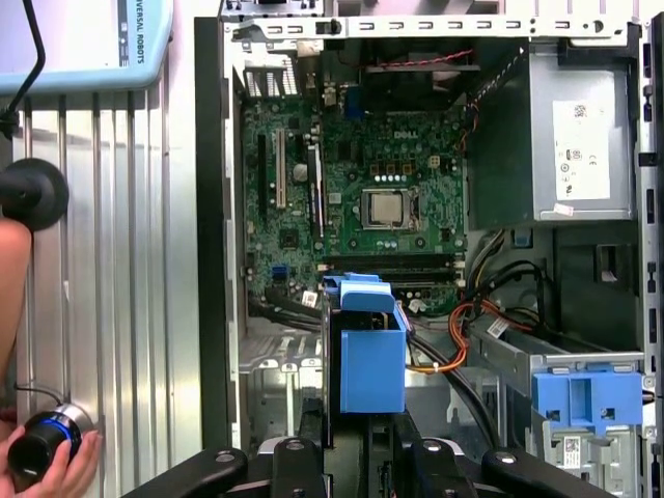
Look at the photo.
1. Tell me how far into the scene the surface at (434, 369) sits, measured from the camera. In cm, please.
37.3 centimeters
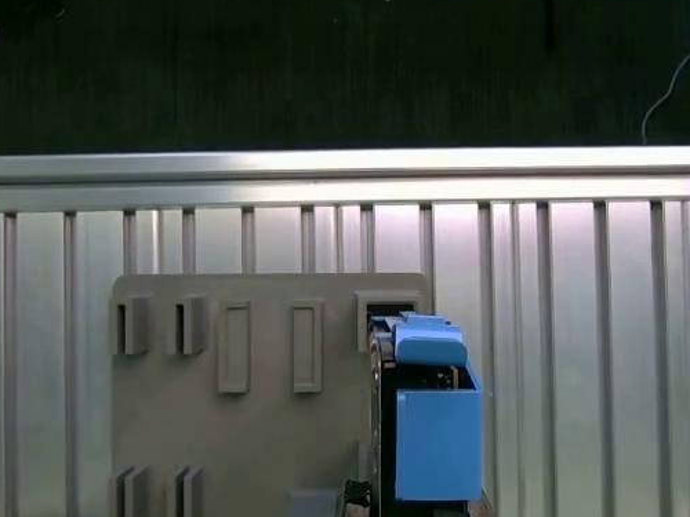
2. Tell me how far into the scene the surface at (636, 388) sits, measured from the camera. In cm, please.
35.5 centimeters
